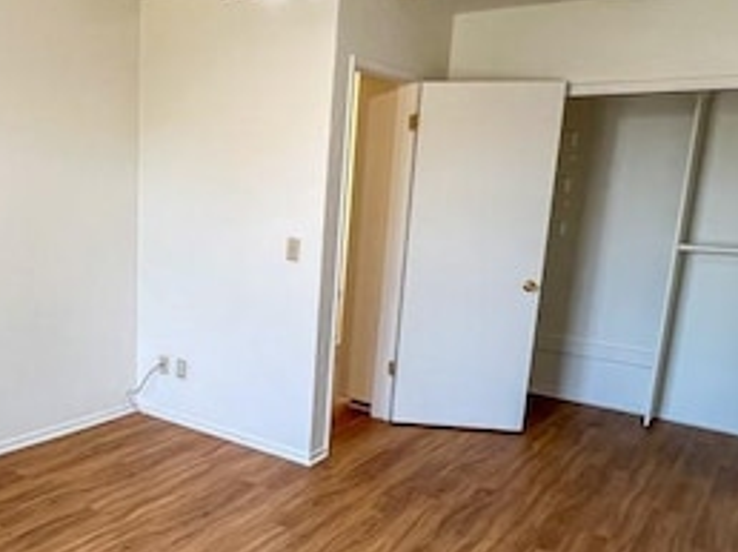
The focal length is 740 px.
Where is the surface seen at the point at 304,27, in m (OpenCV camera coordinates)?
(-0.37, -1.19, 3.70)

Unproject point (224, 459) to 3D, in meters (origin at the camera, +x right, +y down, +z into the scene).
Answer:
(-0.80, 0.99, 3.87)

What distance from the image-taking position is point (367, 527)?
3.31 meters

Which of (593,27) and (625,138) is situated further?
(625,138)

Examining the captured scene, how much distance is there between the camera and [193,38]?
4013 mm

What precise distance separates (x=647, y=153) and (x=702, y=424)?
1.73 m

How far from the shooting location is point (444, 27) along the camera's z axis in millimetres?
4836

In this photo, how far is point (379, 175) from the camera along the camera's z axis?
4830 mm

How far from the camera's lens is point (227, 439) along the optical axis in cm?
413

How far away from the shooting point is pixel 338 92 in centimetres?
372

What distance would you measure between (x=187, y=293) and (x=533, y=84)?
222cm

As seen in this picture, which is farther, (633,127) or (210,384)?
(633,127)

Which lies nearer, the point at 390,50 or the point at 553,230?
the point at 390,50

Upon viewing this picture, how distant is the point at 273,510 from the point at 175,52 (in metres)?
2.52

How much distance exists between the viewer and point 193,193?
412cm

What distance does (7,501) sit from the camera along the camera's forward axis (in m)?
3.04

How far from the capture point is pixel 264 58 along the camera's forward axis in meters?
3.82

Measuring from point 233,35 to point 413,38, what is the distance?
108 centimetres

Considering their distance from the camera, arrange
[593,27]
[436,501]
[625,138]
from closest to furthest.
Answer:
[436,501] < [593,27] < [625,138]

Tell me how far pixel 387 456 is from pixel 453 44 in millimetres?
2549

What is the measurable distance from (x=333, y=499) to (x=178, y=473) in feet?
2.60

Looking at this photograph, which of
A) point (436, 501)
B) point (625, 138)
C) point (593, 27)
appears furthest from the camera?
point (625, 138)

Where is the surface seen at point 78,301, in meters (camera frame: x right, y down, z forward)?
(-1.67, 0.14, 3.94)
